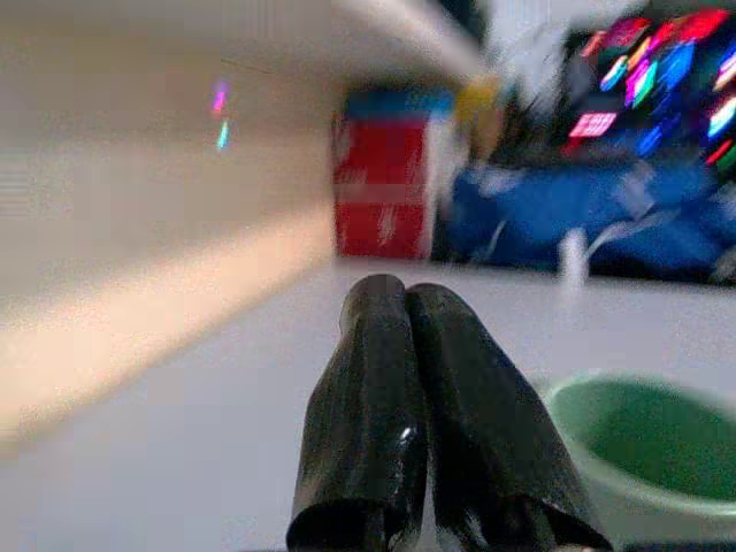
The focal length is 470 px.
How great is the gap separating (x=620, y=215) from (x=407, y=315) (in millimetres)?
588

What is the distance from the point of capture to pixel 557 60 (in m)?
0.99

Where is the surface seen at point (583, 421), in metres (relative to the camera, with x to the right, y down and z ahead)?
(0.105, 0.072, 0.225)

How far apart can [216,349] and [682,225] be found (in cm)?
57.1

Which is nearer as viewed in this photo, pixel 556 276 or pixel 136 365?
pixel 136 365

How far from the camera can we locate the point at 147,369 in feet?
1.35

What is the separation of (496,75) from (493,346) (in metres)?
0.79

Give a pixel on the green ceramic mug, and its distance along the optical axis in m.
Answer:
(644, 442), 0.211 m

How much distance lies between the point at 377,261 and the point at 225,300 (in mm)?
273

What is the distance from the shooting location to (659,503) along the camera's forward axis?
0.15 meters

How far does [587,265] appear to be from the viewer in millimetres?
590

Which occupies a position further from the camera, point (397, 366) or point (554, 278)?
point (554, 278)

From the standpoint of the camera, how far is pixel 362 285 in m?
0.08

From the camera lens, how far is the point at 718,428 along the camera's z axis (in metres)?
0.19

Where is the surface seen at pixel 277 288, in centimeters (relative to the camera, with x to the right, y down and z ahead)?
(-11.7, 2.0, 60.8)

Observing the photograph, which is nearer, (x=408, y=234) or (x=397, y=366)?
(x=397, y=366)

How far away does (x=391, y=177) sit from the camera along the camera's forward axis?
69.7 cm

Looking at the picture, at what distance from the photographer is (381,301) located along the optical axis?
78 millimetres
